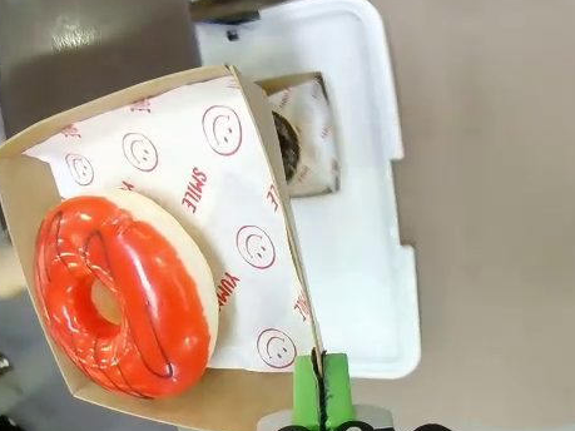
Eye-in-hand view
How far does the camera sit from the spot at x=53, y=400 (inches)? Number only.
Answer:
106.3
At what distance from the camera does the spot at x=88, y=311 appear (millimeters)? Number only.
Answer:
175
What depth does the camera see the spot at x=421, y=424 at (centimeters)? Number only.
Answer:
59.1
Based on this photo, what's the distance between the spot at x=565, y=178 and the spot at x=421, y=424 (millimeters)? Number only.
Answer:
395
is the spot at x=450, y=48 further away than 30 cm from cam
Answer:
Yes.
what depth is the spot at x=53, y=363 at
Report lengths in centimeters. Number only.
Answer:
249.9
